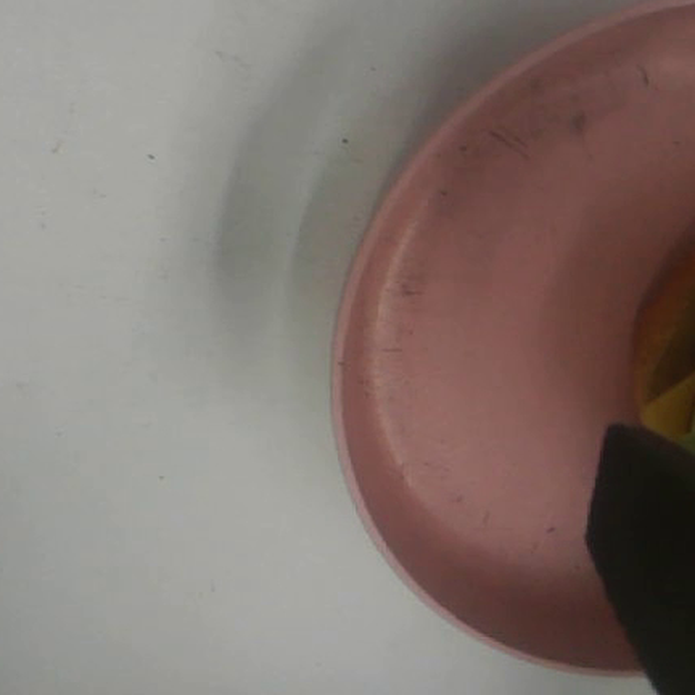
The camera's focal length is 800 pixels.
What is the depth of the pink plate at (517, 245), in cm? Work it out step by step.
Actual span ~ 18.2 cm
Edge pixels: (445, 615), (648, 4)
Apparent span = sqrt((648 - 445)**2 + (615 - 4)**2) = 644 px
Distance = focal length * actual span / apparent span = 800 * 18.2 / 644 = 22.6 cm
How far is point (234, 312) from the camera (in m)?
0.240
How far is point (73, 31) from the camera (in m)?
0.215
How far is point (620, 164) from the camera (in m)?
0.239
